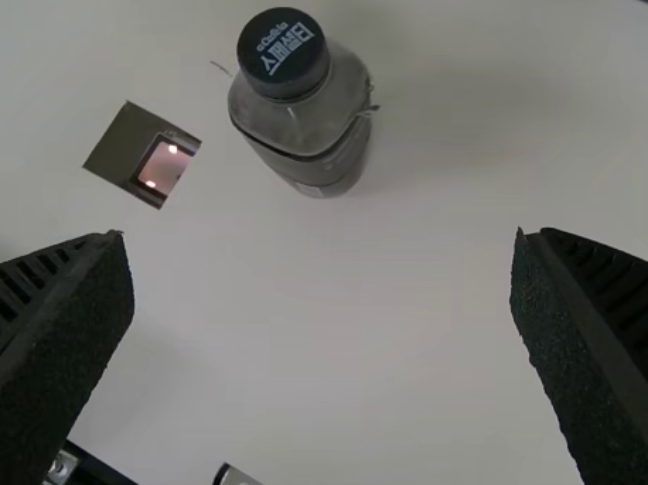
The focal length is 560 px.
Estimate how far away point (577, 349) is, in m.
0.083
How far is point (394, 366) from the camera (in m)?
0.369
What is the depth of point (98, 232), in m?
0.401
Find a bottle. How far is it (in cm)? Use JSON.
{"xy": [299, 94], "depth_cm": 25.0}
